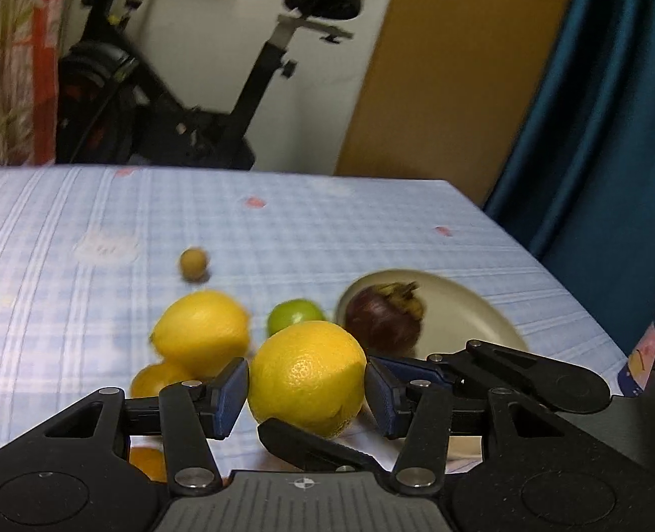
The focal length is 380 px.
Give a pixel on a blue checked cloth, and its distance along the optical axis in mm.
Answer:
(35, 265), 251 mm

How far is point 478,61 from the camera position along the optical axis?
55.7cm

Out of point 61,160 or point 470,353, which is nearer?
point 470,353

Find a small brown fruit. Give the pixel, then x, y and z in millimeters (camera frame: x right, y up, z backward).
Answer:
[193,263], at (-108, 2, -289)

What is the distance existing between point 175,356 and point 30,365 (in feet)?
0.371

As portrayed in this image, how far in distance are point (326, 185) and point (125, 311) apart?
1.123 feet

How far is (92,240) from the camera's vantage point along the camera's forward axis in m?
0.298

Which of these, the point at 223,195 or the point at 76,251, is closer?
the point at 76,251

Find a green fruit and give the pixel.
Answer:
(294, 315)

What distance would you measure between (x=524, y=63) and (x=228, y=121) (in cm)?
78.0

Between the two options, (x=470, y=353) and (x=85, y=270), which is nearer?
(x=470, y=353)

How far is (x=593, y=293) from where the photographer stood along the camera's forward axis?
0.500 m

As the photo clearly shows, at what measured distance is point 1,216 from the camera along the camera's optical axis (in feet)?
0.913

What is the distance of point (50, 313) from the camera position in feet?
0.732

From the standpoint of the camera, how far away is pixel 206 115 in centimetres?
97.3

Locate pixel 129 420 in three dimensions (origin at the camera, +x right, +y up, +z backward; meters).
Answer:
(-0.051, -0.040, -0.081)

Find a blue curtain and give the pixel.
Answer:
[614,113]

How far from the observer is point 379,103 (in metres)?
0.631

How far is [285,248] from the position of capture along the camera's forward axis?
37.2 centimetres

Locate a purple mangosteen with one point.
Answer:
[382,322]

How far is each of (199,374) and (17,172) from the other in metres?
0.405

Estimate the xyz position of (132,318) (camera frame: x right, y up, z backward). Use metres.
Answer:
(-0.144, -0.038, -0.248)

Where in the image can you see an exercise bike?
(198, 132)
